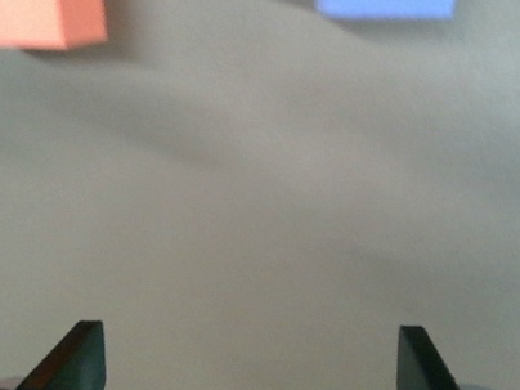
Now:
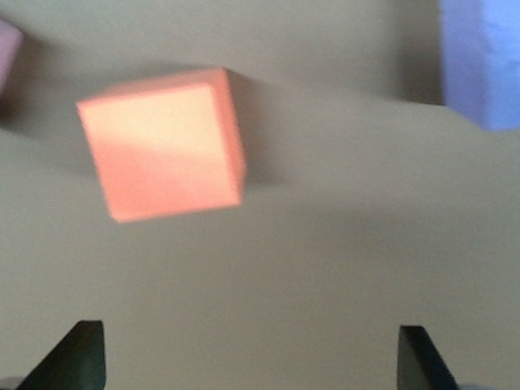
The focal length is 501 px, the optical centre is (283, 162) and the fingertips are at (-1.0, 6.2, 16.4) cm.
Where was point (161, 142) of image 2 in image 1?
out of view
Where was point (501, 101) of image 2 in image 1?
out of view
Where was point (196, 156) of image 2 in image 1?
out of view
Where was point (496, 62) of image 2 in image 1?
out of view
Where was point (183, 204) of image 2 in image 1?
[5, 34]
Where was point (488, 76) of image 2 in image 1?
out of view
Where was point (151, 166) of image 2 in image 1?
out of view
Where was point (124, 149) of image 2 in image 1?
out of view
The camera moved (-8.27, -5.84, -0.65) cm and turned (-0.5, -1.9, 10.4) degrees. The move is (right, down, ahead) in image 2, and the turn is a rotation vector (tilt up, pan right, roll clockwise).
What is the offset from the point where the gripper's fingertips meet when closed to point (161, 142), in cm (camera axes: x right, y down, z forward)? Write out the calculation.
In image 1: out of view, so can't triangulate
Estimated depth ≈ 23.3 cm
Right of the camera = (x − centre x) × depth / focal length = (161 − 283) × 23.3 / 501 = -5.7 cm
Down from the camera = (y − centre y) × depth / focal length = (142 − 162) × 23.3 / 501 = -0.9 cm
From the fingertips = (right, down, depth) − fingertips = (-5.7, -0.9, 23.3) − (-1.0, 6.2, 16.4) = (-4.7, -7.1, 6.9) cm
Between the fingers? no
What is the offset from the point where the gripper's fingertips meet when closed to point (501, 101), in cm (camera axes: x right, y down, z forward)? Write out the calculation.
In image 1: out of view, so can't triangulate
Estimated depth ≈ 23.0 cm
Right of the camera = (x − centre x) × depth / focal length = (501 − 283) × 23.0 / 501 = 10.0 cm
Down from the camera = (y − centre y) × depth / focal length = (101 − 162) × 23.0 / 501 = -2.8 cm
From the fingertips = (right, down, depth) − fingertips = (10.0, -2.8, 23.0) − (-1.0, 6.2, 16.4) = (11.0, -9.0, 6.6) cm
Between the fingers? no
